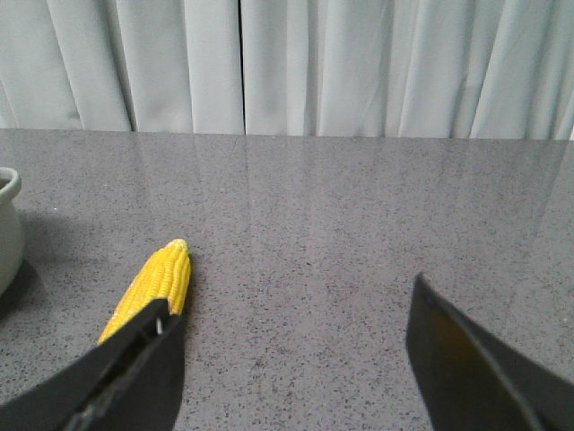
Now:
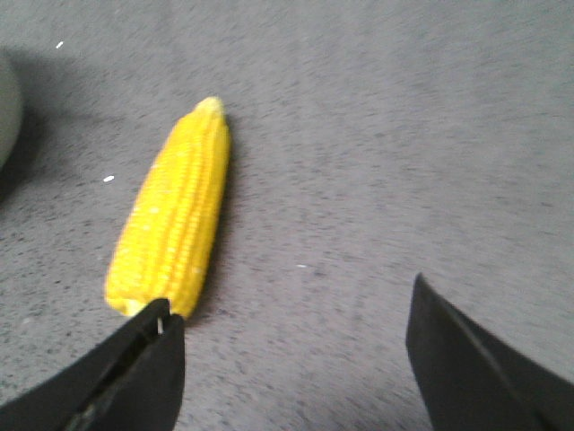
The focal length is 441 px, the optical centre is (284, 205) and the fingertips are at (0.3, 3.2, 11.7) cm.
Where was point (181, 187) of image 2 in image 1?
[153, 296]
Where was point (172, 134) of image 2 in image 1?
[147, 262]
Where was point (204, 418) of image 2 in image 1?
out of view
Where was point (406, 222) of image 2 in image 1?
[328, 323]
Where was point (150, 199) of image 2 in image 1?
[128, 305]
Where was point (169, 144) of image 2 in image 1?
[144, 269]
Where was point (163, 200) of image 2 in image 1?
[138, 304]
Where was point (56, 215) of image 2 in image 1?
[40, 334]
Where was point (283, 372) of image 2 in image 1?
out of view
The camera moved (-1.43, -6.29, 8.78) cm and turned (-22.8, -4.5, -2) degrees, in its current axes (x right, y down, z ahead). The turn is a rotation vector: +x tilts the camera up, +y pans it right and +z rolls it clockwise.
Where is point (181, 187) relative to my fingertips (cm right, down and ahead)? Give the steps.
Same point in image 1: (153, 296)
Lens distortion: small
Without the rotation = (153, 296) rotated by (22.8, 4.5, 2) degrees = (190, 114)
Shift in y = 114 − 187 = -73 px
Pixels from centre = 114 − 205 = -91 px
Depth = (focal length × move down − pixels from centre × move ahead) ÷ shift = (441 × (-6.29) − (-91) × 8.78) ÷ (-73) = (-2773.89 − (-798.98)) ÷ (-73) = -1974.91 ÷ (-73) = 27.1 cm
Right of the camera = (x − centre x) × depth ÷ focal length = (181 − 284) × 27.1 ÷ 441 = -6.3 cm
Down from the camera = (y − centre y) × depth ÷ focal length = (187 − 205) × 27.1 ÷ 441 = -1.1 cm
From the fingertips = (right, down, depth) − fingertips = (-6.3, -1.1, 27.1) − (0.3, 3.2, 11.7) = (-6.6, -4.3, 15.4) cm
Between the fingers? no
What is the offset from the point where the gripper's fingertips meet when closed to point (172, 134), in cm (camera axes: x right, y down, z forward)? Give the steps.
Same point in image 1: (147, 262)
Lens distortion: small
Without the rotation = (147, 262) rotated by (22.8, 4.5, 2) degrees = (182, 79)
Shift in y = 79 − 134 = -55 px
Pixels from centre = 79 − 205 = -126 px
Depth = (focal length × move down − pixels from centre × move ahead) ÷ shift = (441 × (-6.29) − (-126) × 8.78) ÷ (-55) = (-2773.89 − (-1106.28)) ÷ (-55) = -1667.61 ÷ (-55) = 30.3 cm
Right of the camera = (x − centre x) × depth ÷ focal length = (172 − 284) × 30.3 ÷ 441 = -7.7 cm
Down from the camera = (y − centre y) × depth ÷ focal length = (134 − 205) × 30.3 ÷ 441 = -4.9 cm
From the fingertips = (right, down, depth) − fingertips = (-7.7, -4.9, 30.3) − (0.3, 3.2, 11.7) = (-8.0, -8.1, 18.6) cm
Between the fingers? no
